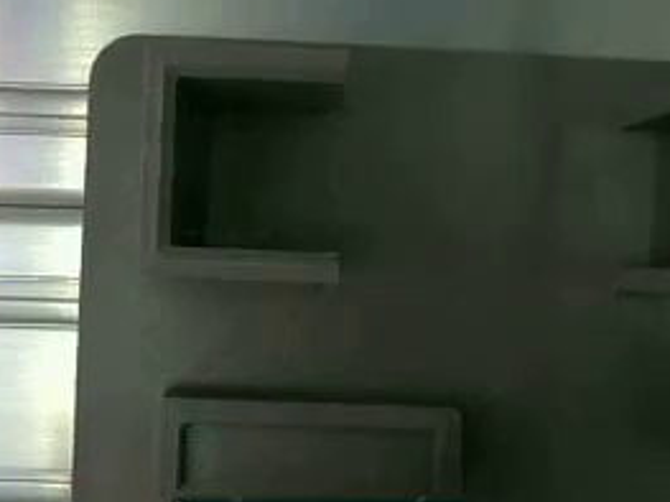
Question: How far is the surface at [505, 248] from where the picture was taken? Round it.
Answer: I'd say 8 in.

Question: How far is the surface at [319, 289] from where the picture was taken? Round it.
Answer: I'd say 8 in.

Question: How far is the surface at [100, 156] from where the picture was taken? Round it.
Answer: I'd say 8 in.

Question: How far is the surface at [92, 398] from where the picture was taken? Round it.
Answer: I'd say 8 in.

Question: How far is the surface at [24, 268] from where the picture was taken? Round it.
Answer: I'd say 8 in.

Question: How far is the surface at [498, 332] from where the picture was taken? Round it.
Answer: I'd say 8 in.

